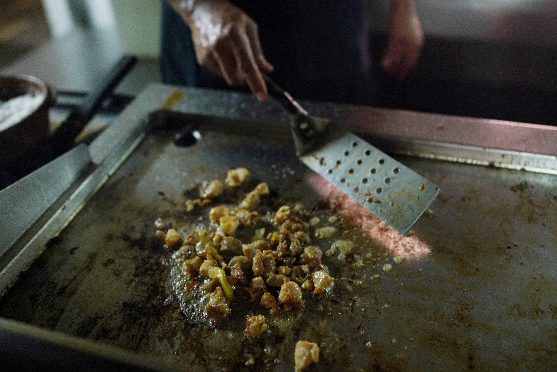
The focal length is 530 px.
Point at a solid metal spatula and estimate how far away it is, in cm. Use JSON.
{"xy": [357, 167], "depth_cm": 61.9}
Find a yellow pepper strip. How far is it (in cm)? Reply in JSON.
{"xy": [223, 281], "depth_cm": 53.3}
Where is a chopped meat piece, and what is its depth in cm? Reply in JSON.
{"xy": [217, 307], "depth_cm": 51.8}
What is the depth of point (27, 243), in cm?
56.8
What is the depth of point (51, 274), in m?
0.561
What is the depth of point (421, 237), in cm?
58.2
